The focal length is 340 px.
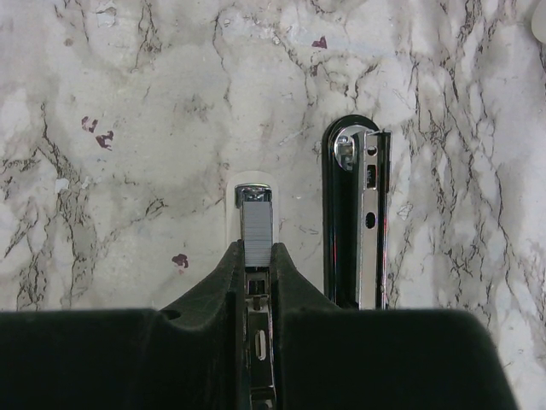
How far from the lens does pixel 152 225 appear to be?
0.621 feet

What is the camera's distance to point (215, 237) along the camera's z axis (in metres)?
0.195

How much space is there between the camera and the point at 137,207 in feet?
0.615

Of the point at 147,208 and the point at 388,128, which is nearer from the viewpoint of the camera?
the point at 147,208

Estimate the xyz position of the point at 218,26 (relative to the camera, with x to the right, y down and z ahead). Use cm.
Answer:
(-3.3, -10.4, 19.0)

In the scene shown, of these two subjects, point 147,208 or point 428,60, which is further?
point 428,60

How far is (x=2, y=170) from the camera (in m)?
0.176

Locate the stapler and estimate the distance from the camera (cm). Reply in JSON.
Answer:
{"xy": [354, 231], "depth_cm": 18.4}

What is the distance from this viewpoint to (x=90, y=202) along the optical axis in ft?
0.602

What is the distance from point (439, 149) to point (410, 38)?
0.237 feet

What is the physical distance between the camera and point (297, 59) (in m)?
0.198

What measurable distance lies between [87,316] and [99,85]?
7.23 inches

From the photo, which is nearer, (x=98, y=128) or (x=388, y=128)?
(x=98, y=128)

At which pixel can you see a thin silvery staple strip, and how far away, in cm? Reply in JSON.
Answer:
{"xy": [254, 226], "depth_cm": 15.7}

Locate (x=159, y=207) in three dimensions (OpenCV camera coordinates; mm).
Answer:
(-66, 0, 189)

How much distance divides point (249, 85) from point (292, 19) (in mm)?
48

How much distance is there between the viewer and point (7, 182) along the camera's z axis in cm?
17.7

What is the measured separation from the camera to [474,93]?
0.712 ft

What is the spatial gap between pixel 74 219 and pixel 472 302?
0.832 ft
